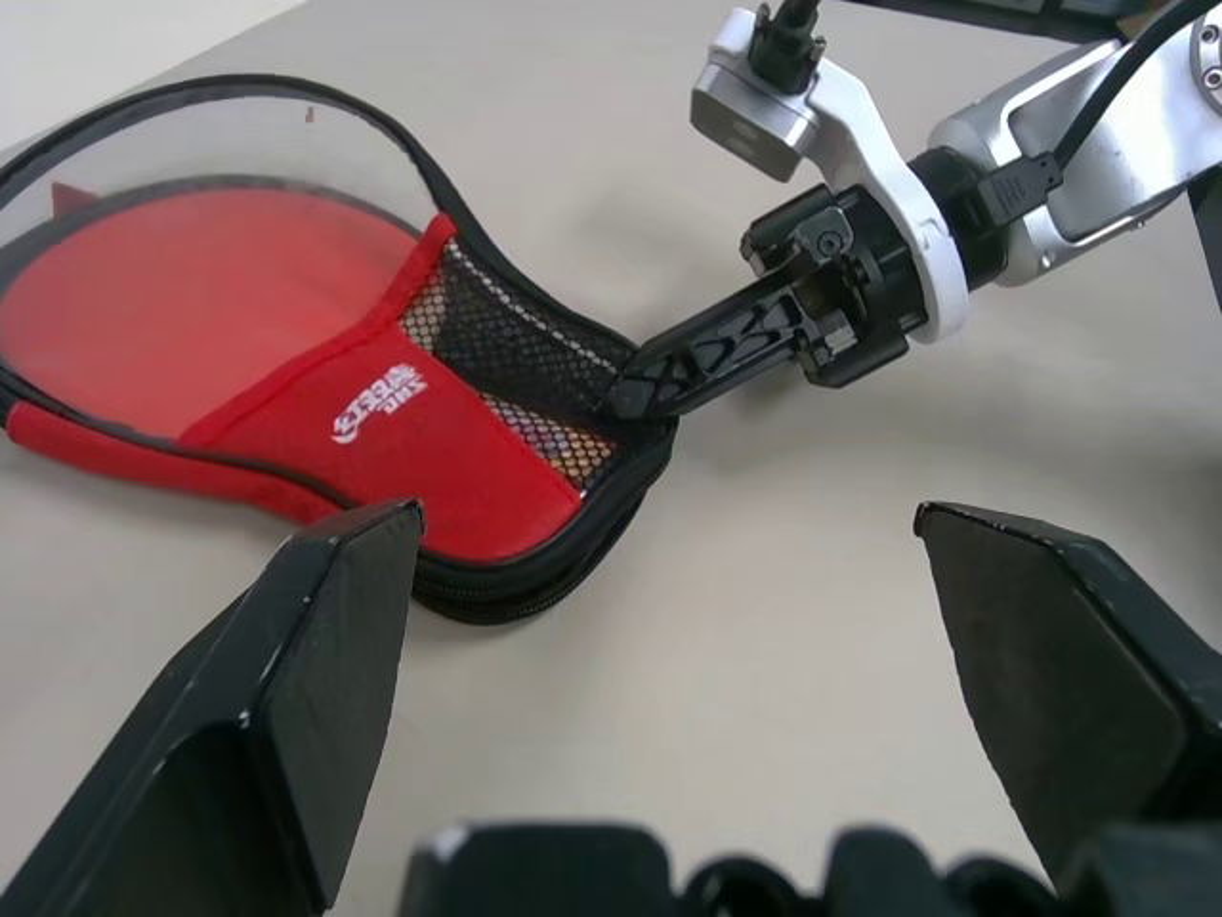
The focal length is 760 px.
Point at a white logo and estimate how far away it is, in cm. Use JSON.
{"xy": [380, 400], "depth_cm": 25.6}
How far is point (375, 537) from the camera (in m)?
0.085
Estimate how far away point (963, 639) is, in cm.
9.2
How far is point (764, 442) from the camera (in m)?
0.278
